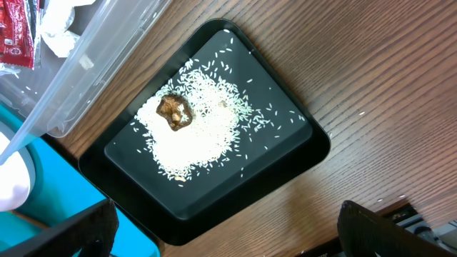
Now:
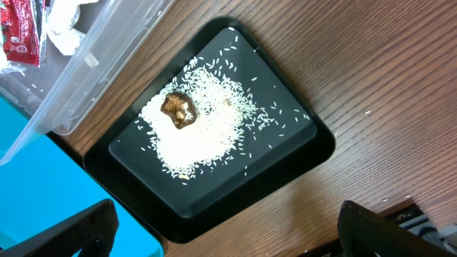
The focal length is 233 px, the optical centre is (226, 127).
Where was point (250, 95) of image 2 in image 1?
[246, 96]
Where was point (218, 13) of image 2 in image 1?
[213, 15]
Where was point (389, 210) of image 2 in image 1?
[384, 210]
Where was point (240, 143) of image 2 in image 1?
[236, 145]
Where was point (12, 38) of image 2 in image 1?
[6, 41]
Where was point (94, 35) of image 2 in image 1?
[89, 37]
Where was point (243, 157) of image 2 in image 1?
[239, 158]
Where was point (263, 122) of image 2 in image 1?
[258, 123]
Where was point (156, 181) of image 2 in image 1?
[152, 183]
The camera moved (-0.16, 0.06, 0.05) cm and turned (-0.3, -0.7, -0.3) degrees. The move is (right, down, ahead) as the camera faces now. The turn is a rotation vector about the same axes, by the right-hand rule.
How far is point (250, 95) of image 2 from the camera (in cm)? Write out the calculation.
In image 1: (246, 96)
Lens distortion: small
Corrected for the turn = (246, 96) rotated by (0.3, 0.7, 0.3) degrees = (249, 95)
Disparity in x = 249 − 250 = -1 px, too small to triangulate
Depth ≈ 27.1 cm
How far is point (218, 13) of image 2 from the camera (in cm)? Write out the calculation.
In image 1: (213, 15)
Lens distortion: small
Corrected for the turn = (213, 15) rotated by (0.3, 0.7, 0.3) degrees = (216, 14)
Disparity in x = 216 − 218 = -2 px, too small to triangulate
Depth ≈ 24.4 cm
